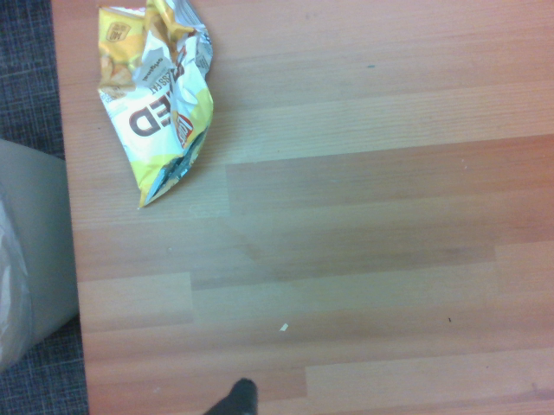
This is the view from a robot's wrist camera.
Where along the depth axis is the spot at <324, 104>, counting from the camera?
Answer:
The depth is 16.5 in.
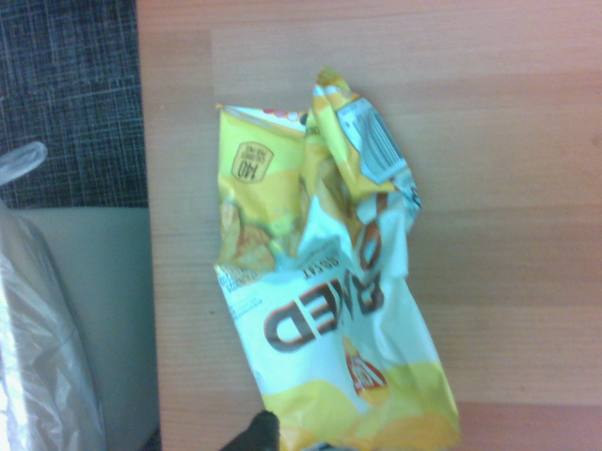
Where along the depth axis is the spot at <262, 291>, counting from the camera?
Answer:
The depth is 9.6 in.
